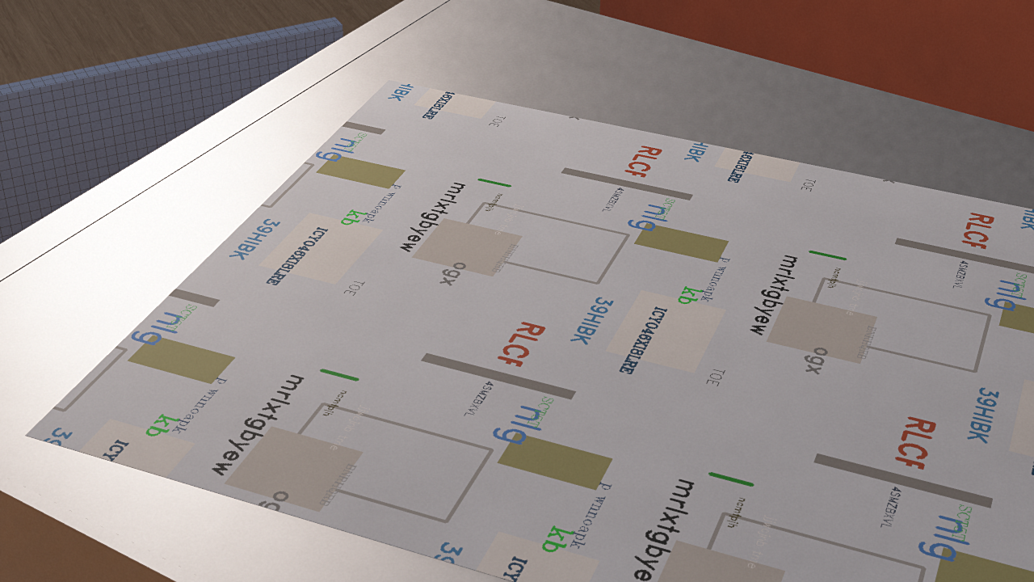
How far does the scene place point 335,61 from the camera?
1.845 ft

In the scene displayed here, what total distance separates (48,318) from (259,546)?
113 mm

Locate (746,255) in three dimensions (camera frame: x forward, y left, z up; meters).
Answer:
(0.462, -0.068, 0.011)

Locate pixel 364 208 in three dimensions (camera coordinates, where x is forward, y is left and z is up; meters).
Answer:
(0.481, 0.047, 0.025)

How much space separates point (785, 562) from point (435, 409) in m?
0.099

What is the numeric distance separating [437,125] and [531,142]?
3.4 cm

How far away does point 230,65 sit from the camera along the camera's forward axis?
1522mm

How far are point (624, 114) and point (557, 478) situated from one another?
188 mm

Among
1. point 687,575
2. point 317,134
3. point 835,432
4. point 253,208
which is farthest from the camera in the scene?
point 317,134

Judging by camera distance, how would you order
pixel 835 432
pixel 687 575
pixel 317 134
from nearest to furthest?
pixel 687 575 → pixel 835 432 → pixel 317 134

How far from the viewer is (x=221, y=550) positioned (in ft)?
1.179

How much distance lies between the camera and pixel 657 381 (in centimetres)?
41.2

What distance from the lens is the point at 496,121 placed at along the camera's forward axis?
0.528m

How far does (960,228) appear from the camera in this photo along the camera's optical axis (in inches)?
18.73

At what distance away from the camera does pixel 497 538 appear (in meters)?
0.363

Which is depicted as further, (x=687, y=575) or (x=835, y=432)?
(x=835, y=432)

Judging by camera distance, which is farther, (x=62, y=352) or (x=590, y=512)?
(x=62, y=352)

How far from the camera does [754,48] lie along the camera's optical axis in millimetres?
1224

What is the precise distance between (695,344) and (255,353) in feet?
0.392

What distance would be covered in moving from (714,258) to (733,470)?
94 millimetres

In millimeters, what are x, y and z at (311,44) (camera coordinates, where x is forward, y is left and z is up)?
(1552, 205, 245)

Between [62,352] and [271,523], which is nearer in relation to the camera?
[271,523]

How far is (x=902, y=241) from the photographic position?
18.48 inches
